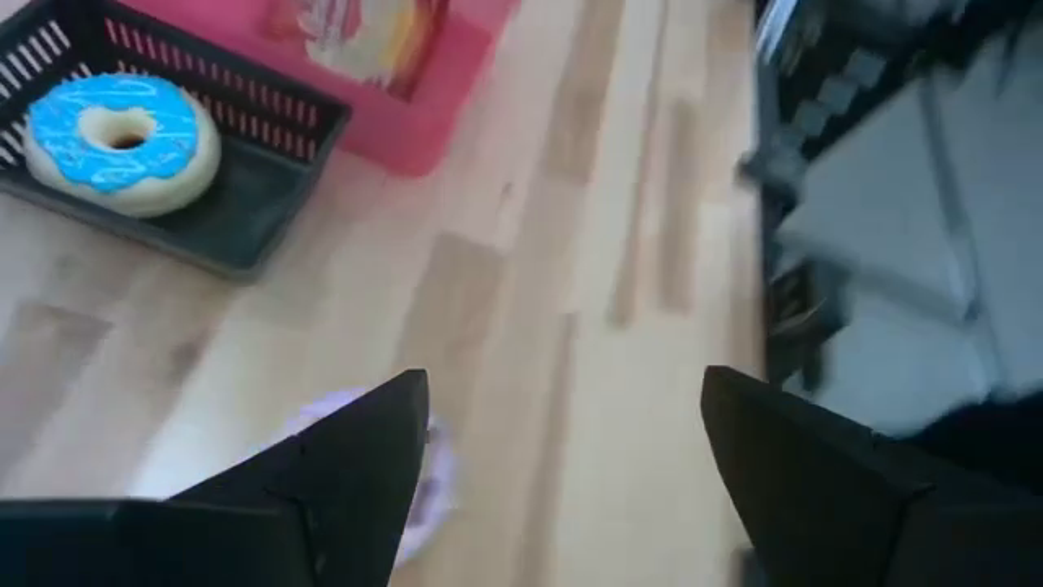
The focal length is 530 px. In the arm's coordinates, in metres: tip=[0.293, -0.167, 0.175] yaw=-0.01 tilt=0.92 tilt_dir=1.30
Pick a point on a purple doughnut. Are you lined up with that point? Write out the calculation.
Purple doughnut: at (437, 483)
Spot straight below the gripper: (438, 508)
Offset right in the picture ≈ -0.001 m
Offset up in the picture ≈ 0.010 m
Picture right, in the arm's axes = (cos(yaw), sin(yaw)) = (cos(-0.01), sin(-0.01)) = (1.000, -0.010)
Picture up, in the arm's axes = (-sin(yaw), cos(yaw)) = (0.010, 1.000)
Move = offset right * picture right + offset up * picture up = -0.001 * (1.000, -0.010) + 0.010 * (0.010, 1.000) = (-0.001, 0.010) m
Target = tip + move = (0.293, -0.167) + (-0.001, 0.010) = (0.292, -0.157) m
Length of the move = sqrt((-0.001)^2 + 0.010^2) = 0.010 m
Lined up (within 0.02 m)? 0.010 < 0.02, so yes
